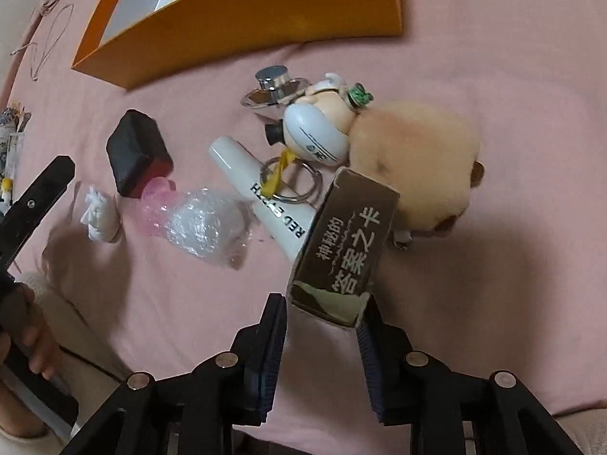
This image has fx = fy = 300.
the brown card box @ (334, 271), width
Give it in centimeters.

Roughly 2.3cm.

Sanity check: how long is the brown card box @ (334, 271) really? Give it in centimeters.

Roughly 4.6cm.

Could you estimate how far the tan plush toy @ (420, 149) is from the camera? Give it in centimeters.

Roughly 10.1cm.

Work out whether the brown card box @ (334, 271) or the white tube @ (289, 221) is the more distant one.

The white tube.

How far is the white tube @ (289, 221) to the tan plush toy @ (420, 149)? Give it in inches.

Roughly 2.6in.

